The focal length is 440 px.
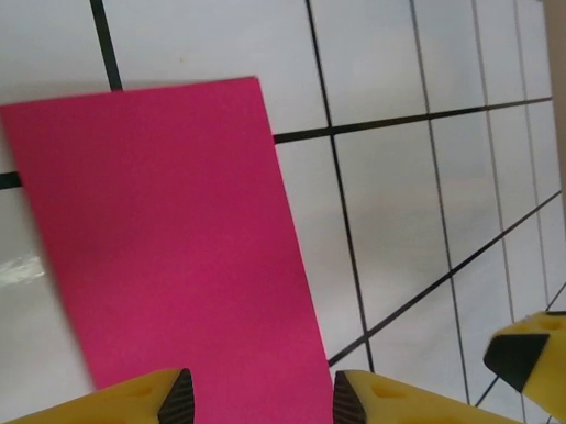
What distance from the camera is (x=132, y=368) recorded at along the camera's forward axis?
0.12 metres

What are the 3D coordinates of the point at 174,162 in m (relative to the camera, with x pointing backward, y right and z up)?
(-0.140, -0.035, 0.016)

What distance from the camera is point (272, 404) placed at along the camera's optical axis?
0.17 m

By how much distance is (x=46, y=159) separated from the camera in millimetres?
112

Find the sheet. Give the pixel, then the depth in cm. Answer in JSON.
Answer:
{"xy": [171, 283], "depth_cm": 13.7}

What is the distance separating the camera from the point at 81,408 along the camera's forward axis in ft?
0.23

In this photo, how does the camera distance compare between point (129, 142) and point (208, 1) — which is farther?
point (208, 1)

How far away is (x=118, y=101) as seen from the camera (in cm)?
12.7

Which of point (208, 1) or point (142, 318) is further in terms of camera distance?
point (208, 1)

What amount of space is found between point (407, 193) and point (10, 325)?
20.3cm

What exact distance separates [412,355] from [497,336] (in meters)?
0.07

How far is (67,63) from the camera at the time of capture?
0.12m

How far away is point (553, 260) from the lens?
1.503 ft

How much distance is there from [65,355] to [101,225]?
0.04 m

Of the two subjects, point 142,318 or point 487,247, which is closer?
point 142,318

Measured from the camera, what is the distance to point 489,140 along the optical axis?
34.4 cm

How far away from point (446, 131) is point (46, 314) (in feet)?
0.85

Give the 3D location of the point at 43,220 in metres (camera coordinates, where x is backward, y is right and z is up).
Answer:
(-0.110, -0.063, -0.002)
